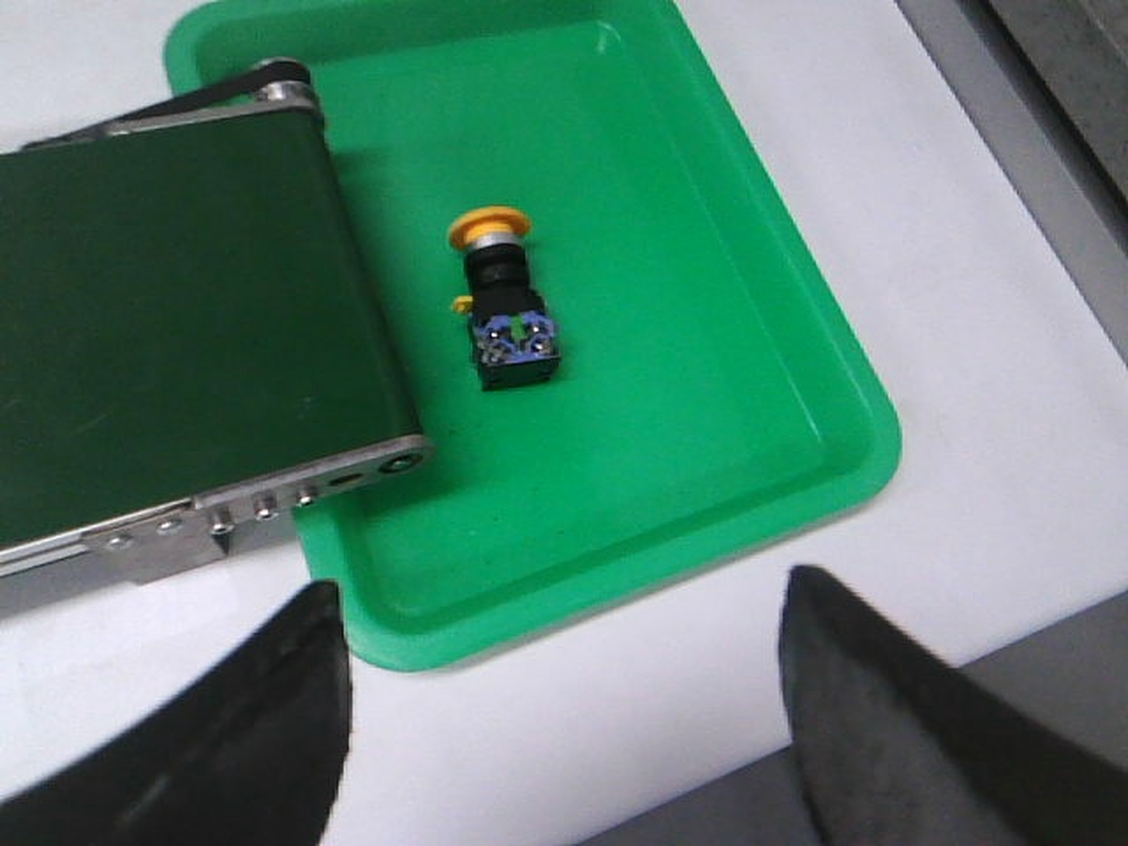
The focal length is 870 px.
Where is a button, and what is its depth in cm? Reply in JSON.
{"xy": [503, 300], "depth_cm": 37.6}
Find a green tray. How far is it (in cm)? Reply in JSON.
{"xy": [776, 378], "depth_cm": 42.5}
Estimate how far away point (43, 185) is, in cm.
31.9
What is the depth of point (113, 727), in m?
0.314
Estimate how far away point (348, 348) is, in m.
0.315
